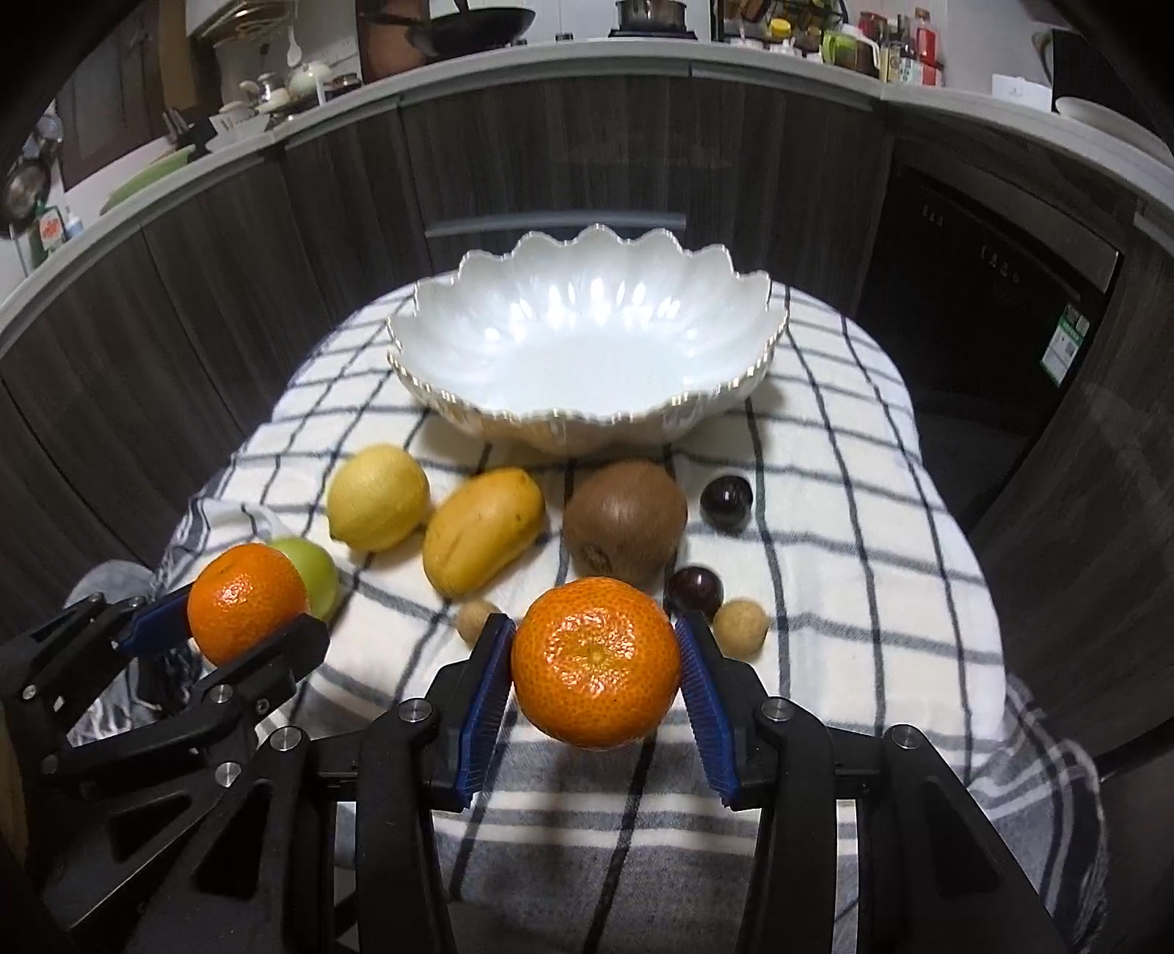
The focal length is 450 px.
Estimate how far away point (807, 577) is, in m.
0.223
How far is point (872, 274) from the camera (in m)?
0.720
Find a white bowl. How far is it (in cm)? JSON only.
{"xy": [580, 346], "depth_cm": 35.8}
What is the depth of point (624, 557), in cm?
19.9
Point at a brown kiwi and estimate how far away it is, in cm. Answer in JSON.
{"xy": [625, 518], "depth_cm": 20.0}
